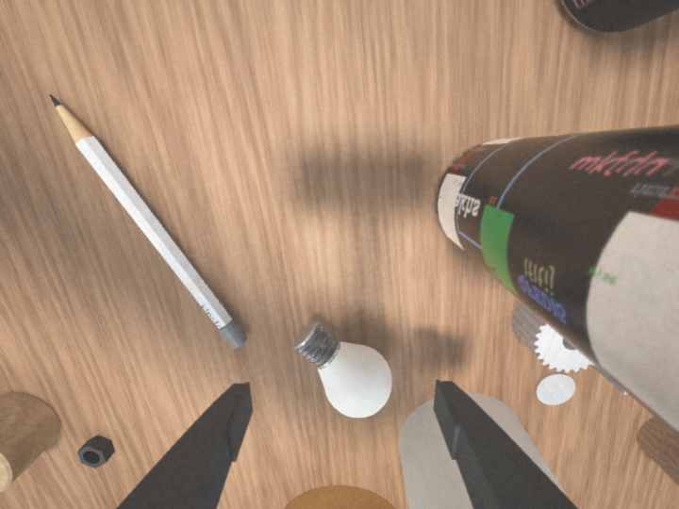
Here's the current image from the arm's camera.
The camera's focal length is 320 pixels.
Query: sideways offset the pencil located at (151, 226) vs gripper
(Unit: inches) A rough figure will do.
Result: 4 in left
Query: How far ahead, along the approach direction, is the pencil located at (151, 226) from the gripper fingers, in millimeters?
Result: 47 mm
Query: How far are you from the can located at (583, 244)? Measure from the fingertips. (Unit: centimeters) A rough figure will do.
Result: 10 cm
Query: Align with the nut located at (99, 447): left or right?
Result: Left
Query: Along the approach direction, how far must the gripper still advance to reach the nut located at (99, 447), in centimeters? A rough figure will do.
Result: 5 cm
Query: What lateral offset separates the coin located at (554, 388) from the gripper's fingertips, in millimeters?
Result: 122 mm right
